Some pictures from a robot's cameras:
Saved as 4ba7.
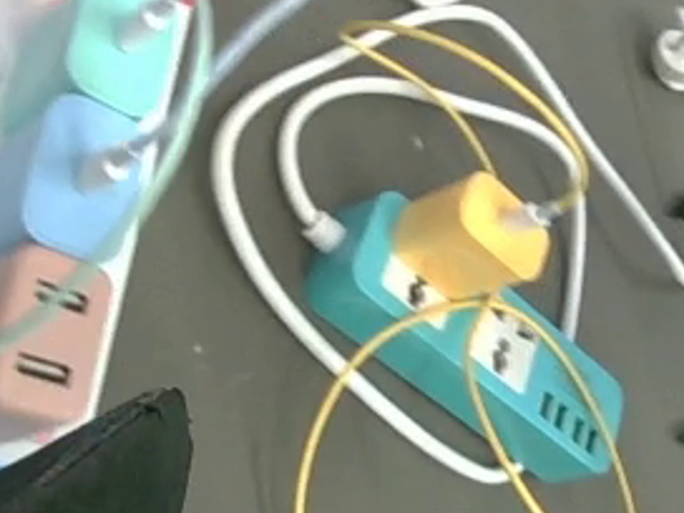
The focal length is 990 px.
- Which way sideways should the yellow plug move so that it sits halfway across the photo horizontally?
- Left
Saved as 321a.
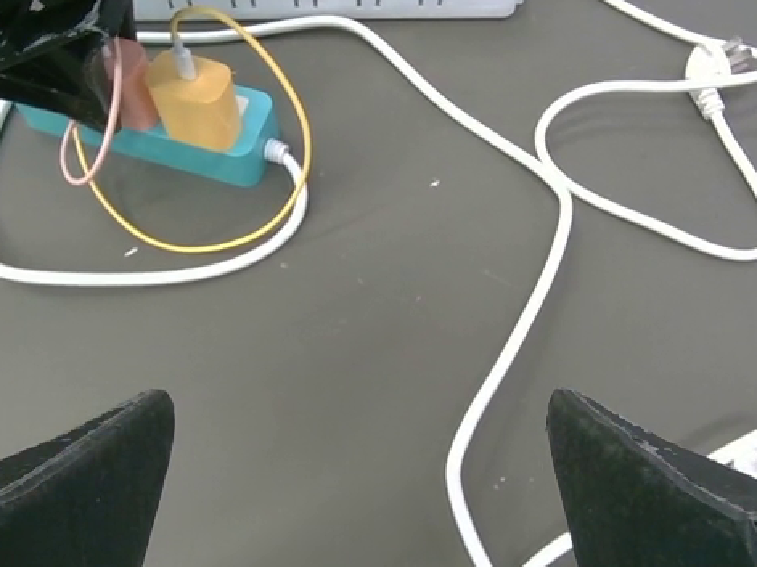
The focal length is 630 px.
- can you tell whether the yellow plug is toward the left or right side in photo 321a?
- Left
